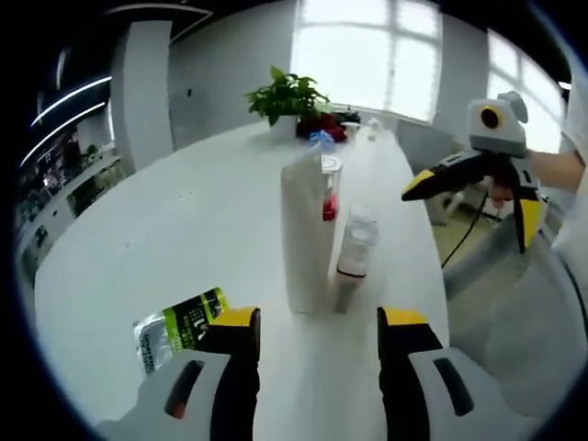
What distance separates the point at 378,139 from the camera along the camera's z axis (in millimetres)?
1089

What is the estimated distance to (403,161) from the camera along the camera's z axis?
753 millimetres

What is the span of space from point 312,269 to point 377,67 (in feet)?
7.650

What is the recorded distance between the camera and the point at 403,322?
84 millimetres

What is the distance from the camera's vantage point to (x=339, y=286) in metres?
0.183

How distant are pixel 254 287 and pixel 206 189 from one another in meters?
0.347

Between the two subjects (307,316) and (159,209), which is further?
(159,209)

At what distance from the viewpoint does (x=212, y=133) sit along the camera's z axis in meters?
2.365

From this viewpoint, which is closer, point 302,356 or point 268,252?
point 302,356

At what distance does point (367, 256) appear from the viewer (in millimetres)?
164

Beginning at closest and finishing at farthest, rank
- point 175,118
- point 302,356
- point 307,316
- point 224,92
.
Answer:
point 302,356 < point 307,316 < point 224,92 < point 175,118

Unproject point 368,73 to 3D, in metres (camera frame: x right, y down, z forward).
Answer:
(0.618, -1.675, 1.567)

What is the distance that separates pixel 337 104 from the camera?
185.4 centimetres

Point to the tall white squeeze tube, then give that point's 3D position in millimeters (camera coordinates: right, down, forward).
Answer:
(305, 237), at (-4, 7, 128)

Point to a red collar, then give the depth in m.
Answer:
(329, 210), 0.169 m

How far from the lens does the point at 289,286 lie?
6.35 inches

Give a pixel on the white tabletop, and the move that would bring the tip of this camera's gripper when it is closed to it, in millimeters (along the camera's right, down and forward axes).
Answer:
[165,239], offset (-284, -25, 177)

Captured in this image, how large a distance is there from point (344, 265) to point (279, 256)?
14.8 centimetres

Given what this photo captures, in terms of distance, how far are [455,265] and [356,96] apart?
216.2cm

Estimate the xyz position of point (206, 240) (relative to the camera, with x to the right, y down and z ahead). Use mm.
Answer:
(-189, 25, 310)
